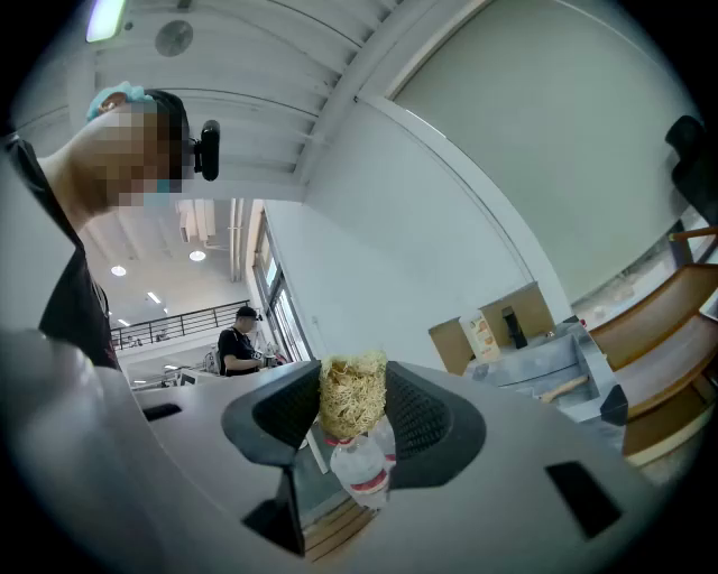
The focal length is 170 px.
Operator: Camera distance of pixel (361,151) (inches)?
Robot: 44.4
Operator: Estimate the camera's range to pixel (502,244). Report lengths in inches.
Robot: 24.5
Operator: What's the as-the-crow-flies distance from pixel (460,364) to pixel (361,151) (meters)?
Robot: 1.601
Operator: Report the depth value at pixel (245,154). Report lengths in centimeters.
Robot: 125.5
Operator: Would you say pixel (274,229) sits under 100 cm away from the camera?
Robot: No
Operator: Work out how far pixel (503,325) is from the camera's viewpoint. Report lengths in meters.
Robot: 0.619
